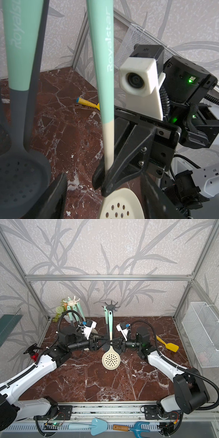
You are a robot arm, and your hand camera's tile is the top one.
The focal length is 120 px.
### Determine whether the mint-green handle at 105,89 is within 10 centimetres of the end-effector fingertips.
yes

